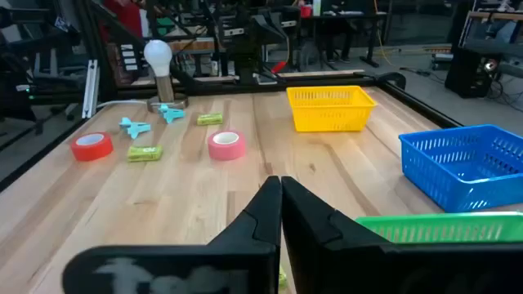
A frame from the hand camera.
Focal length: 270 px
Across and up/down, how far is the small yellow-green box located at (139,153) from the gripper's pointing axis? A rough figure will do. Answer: left 21 centimeters and down 11 centimeters
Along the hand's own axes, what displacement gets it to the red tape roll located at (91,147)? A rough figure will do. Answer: left 29 centimeters, down 10 centimeters and forward 31 centimeters
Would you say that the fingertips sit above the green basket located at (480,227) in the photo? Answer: yes
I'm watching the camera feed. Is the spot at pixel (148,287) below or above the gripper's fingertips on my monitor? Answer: below
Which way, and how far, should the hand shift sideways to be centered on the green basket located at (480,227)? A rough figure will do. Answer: right 18 centimeters
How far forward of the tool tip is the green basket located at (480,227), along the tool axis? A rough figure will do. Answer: roughly 9 centimeters
